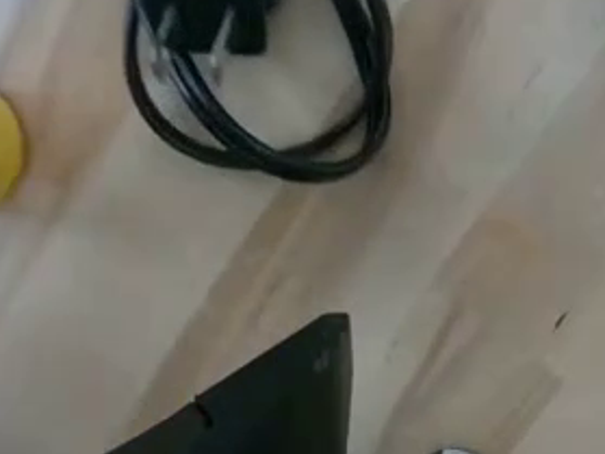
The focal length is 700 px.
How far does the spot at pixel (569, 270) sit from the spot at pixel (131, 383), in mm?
129 millimeters.
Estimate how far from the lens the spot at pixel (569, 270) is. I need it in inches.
7.1 inches.
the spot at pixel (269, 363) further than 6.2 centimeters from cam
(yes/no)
Yes.
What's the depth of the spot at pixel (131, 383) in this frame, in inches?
8.5 inches.
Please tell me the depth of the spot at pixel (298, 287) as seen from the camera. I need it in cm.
20.1 centimeters.
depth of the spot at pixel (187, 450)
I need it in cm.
6.7 centimeters.
